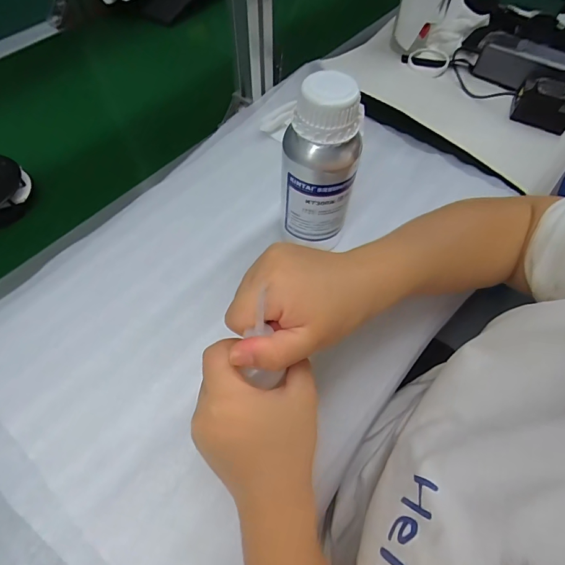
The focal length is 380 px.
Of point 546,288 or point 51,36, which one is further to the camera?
point 51,36

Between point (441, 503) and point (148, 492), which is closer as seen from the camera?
point (441, 503)

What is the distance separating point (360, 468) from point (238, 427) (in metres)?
0.234

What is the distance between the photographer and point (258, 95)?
0.520 meters

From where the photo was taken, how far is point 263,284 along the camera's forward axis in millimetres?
228

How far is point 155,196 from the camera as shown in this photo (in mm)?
449

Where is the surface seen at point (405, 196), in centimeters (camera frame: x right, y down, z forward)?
(16.3, -11.4, 50.4)

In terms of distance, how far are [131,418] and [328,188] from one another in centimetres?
27.1

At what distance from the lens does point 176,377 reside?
36.0cm

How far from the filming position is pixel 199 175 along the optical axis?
46.3 centimetres

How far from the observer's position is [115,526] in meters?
0.298

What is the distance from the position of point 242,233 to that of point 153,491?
271 mm

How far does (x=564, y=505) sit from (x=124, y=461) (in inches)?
12.02

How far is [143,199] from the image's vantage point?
450mm

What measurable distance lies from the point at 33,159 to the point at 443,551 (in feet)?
3.149

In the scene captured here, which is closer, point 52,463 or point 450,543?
point 450,543

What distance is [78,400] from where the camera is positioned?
341 millimetres

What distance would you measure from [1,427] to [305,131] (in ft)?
1.178

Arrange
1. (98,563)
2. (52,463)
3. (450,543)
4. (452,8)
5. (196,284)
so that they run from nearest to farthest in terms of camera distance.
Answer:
(450,543)
(98,563)
(52,463)
(196,284)
(452,8)

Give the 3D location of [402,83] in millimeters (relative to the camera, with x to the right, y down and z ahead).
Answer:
(196, -323, 620)

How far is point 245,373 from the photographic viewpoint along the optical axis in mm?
242

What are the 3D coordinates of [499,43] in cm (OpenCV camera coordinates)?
(34.1, -37.7, 60.1)

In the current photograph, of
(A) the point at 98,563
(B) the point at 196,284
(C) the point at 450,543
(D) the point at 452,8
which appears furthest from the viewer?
(D) the point at 452,8
